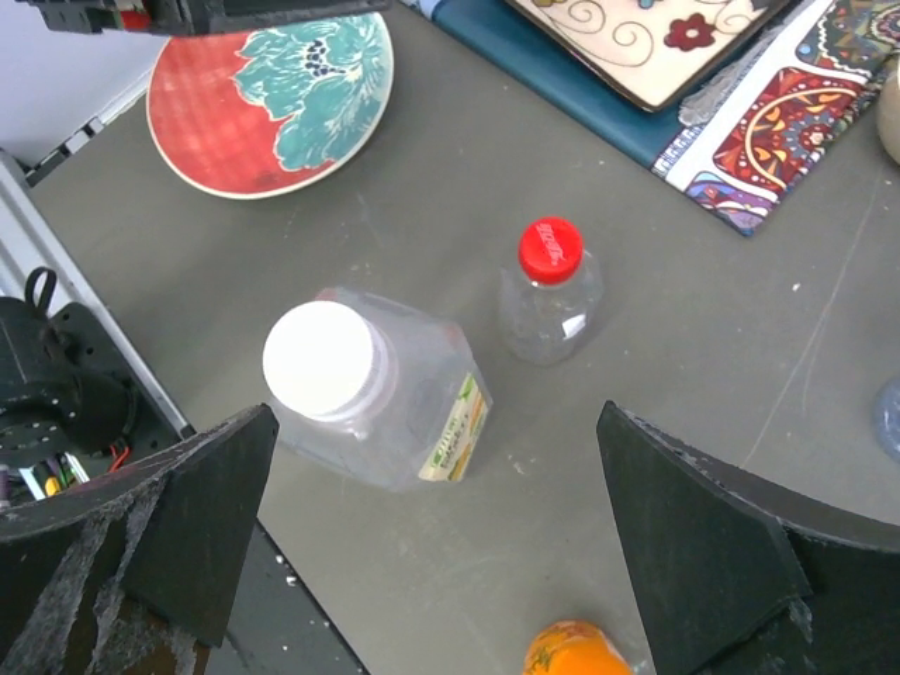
more distant: the red cap at <551, 246> or the orange bottle: orange bottle
true distance the red cap at <551, 246> to the orange bottle at <573, 647> (cm): 21.7
the red cap at <551, 246> breadth (cm): 2.9
